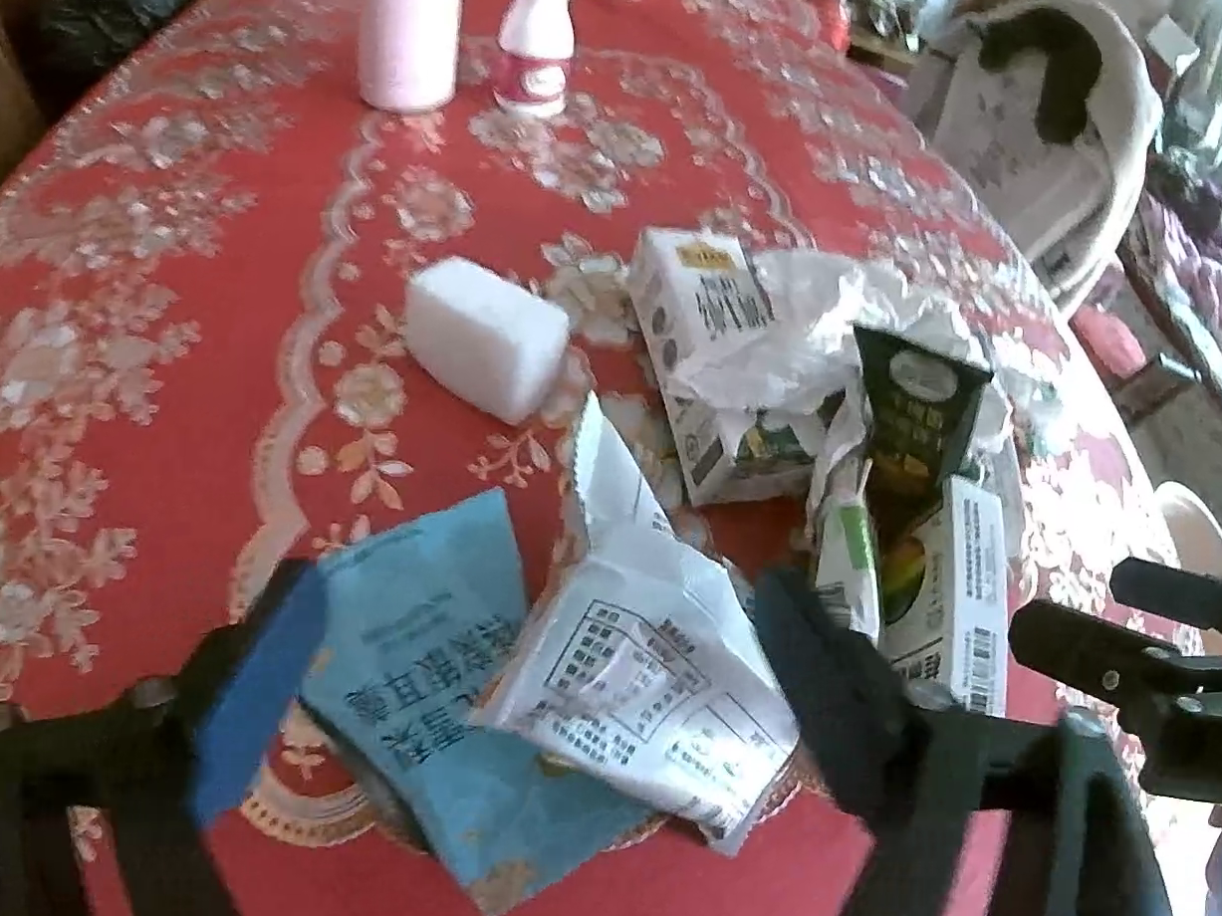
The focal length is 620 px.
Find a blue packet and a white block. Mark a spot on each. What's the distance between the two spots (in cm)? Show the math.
Blue packet: at (428, 700), depth ≈ 15.1 cm
White block: at (488, 336), depth ≈ 20.7 cm
Offset in the image plane ≈ 10.4 cm
Depth offset = 20.7 − 15.1 = 5.6 cm
Straight-line distance = √(offset in the image plane² + depth offset²) = √(10.4² + 5.6²) = 11.8 cm
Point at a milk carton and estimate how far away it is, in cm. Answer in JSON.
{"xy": [701, 312], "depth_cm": 22.4}
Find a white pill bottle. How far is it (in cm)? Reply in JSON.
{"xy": [537, 42], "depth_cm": 34.1}
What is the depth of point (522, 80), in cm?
36.1
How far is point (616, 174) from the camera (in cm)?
34.7
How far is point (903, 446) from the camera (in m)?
0.179
